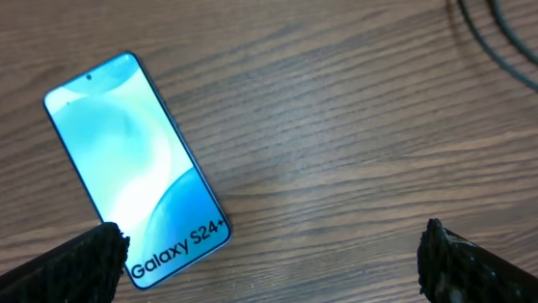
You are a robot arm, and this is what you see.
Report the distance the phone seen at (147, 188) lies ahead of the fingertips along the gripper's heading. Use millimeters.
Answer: Approx. 108 millimeters.
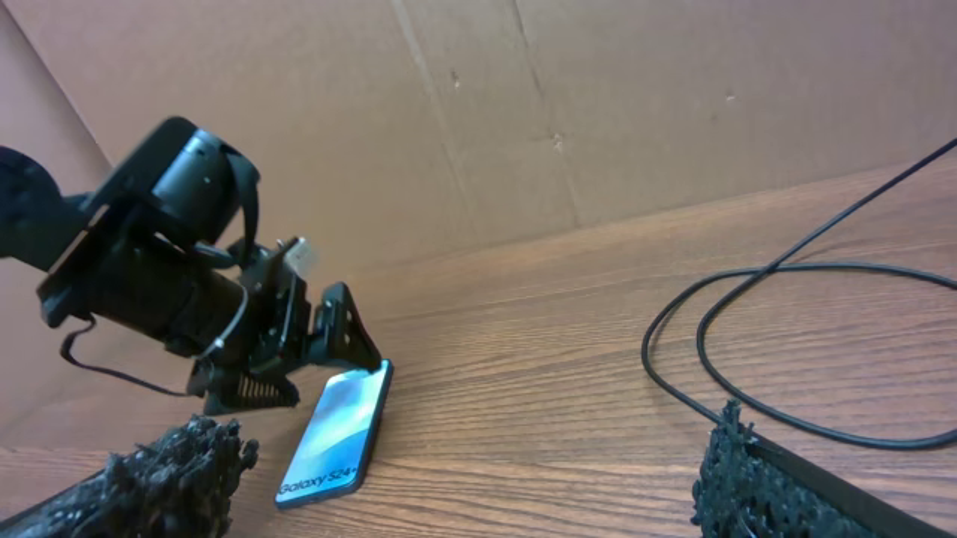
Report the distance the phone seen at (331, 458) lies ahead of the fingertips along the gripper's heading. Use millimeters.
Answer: Approx. 224 millimeters.
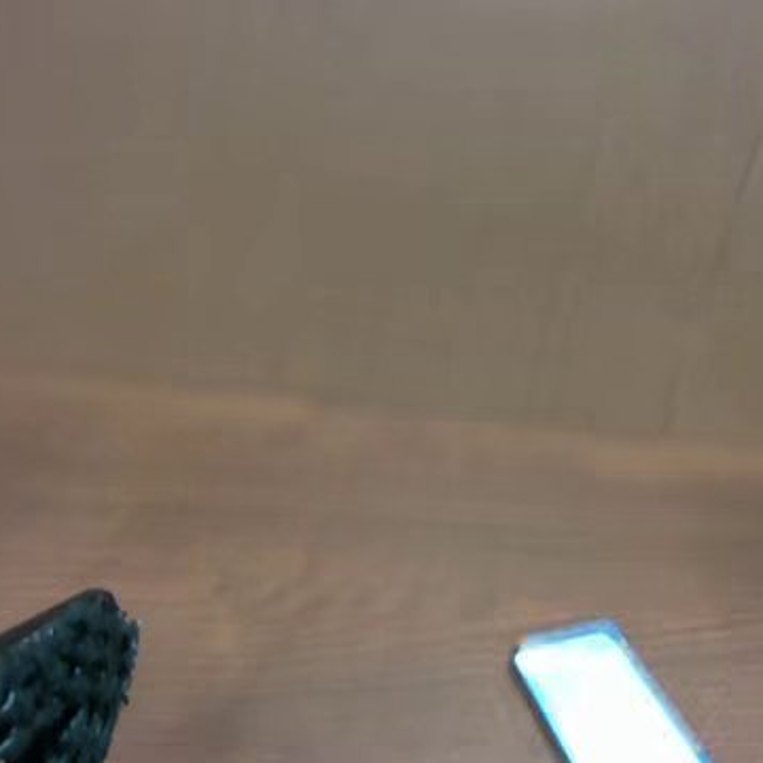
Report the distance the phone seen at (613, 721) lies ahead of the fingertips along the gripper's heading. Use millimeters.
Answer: Approx. 200 millimeters.
